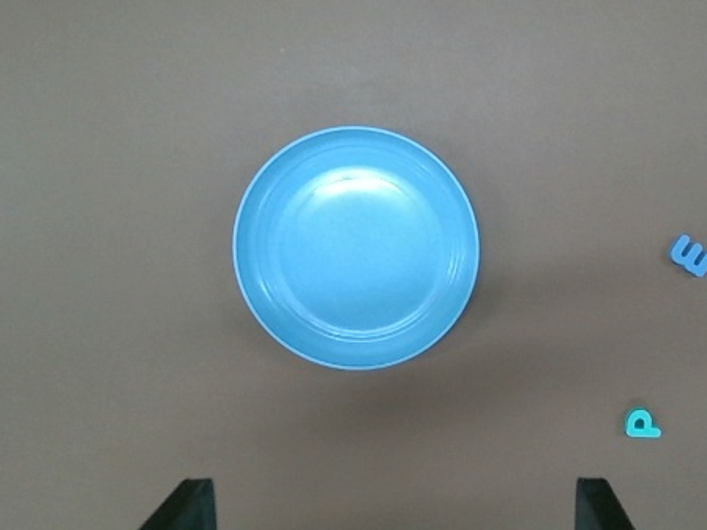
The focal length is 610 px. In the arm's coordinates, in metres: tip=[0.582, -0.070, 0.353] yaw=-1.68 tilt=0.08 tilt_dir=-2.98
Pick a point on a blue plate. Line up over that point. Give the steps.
Blue plate: at (359, 238)
Going straight down, the gripper lands at: (415, 268)
Gap right in the picture ≈ -0.046 m
Gap up in the picture ≈ 0.025 m
Picture right, in the arm's axes = (cos(yaw), sin(yaw)) = (cos(-1.68), sin(-1.68)) = (-0.109, -0.994)
Picture up, in the arm's axes = (-sin(yaw), cos(yaw)) = (0.994, -0.109)
Move = gap right × picture right + gap up × picture up = -0.046 × (-0.109, -0.994) + 0.025 × (0.994, -0.109) = (0.030, 0.043) m
Target = tip + move = (0.582, -0.070) + (0.030, 0.043) = (0.612, -0.027) m
Distance to move = √(0.030² + 0.043²) = 0.052 m
Lined up to begin with (within 0.02 m)? 0.052 ≥ 0.02, so no
